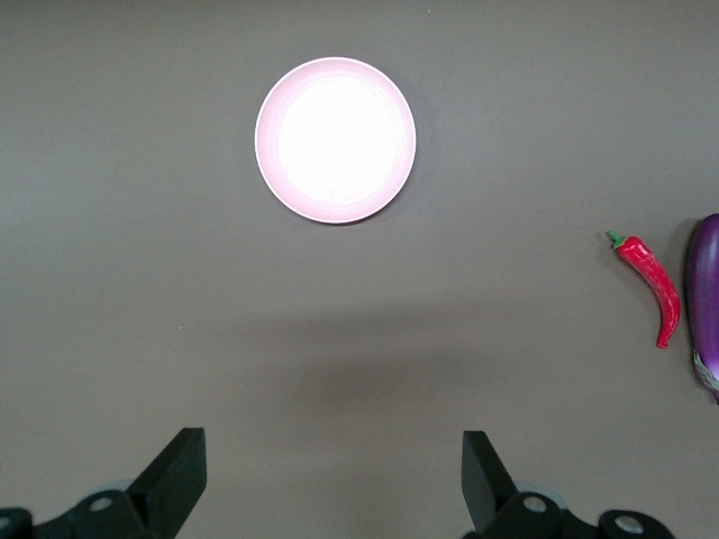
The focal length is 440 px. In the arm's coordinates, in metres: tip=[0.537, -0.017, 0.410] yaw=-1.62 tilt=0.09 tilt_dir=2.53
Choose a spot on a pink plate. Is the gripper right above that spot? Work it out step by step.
Pink plate: at (334, 138)
Going straight down, the gripper lands at: (369, 270)
Error right in the image ≈ -0.041 m
Error up in the image ≈ 0.168 m
Image right, in the arm's axes = (cos(yaw), sin(yaw)) = (cos(-1.62), sin(-1.62)) = (-0.049, -0.999)
Image up, in the arm's axes = (-sin(yaw), cos(yaw)) = (0.999, -0.049)
Move = error right × image right + error up × image up = -0.041 × (-0.049, -0.999) + 0.168 × (0.999, -0.049) = (0.170, 0.033) m
Target = tip + move = (0.537, -0.017) + (0.170, 0.033) = (0.707, 0.016) m
Length of the move = √(0.170² + 0.033²) = 0.173 m
Lined up (within 0.02 m)? 0.173 ≥ 0.02, so no
